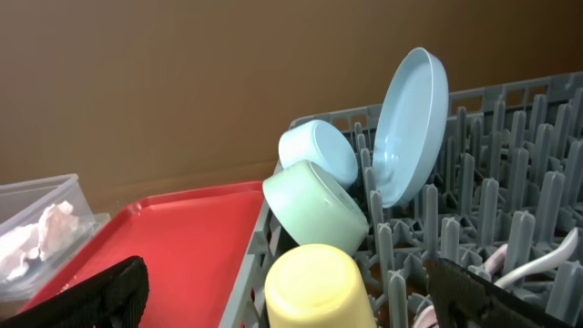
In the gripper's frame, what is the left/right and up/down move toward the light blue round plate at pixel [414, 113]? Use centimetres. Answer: right 15.7 cm, down 2.6 cm
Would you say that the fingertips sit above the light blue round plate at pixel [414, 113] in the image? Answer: no
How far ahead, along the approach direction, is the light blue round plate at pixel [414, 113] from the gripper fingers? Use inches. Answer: 11.6 in
